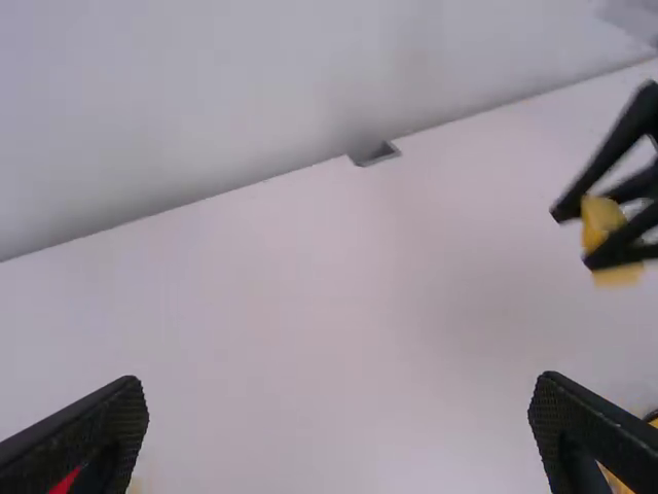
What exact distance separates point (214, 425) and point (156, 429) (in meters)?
0.04

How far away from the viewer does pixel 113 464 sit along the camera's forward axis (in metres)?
0.08

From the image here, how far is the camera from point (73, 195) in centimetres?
38.9

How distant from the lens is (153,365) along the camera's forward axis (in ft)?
1.05

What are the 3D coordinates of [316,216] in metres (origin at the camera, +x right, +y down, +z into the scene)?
(-0.024, -0.037, 0.438)

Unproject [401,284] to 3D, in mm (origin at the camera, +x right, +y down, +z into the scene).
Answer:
(61, 32, 386)

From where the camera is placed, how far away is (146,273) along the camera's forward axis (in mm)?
378

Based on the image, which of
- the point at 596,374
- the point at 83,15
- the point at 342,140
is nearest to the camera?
the point at 83,15

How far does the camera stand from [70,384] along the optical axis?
12.12 inches

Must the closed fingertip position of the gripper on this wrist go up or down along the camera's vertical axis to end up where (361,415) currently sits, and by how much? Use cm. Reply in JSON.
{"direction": "down", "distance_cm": 9.1}

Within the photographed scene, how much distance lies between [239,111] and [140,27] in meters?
0.12

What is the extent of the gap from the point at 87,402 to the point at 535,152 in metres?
0.58

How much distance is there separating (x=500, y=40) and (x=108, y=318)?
573 mm

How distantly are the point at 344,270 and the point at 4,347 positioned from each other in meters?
0.29

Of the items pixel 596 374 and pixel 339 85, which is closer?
pixel 596 374

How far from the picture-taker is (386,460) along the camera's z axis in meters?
0.29

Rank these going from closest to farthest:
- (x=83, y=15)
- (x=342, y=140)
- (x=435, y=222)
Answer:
(x=83, y=15) → (x=435, y=222) → (x=342, y=140)

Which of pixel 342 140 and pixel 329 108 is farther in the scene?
pixel 342 140

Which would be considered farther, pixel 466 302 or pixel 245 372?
pixel 466 302

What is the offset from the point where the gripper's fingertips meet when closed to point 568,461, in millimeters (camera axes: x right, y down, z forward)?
(47, 9, -13)

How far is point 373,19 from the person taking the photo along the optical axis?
422 millimetres

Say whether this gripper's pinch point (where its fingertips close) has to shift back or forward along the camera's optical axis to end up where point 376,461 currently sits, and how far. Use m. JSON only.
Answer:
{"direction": "forward", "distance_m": 0.192}

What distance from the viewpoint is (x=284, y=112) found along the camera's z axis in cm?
44.8

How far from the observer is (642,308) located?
38.4 cm

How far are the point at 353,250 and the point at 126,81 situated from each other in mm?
255

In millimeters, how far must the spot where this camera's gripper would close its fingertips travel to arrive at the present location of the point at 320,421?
228

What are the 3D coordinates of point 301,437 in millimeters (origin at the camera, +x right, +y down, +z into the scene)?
(-27, 137, 293)
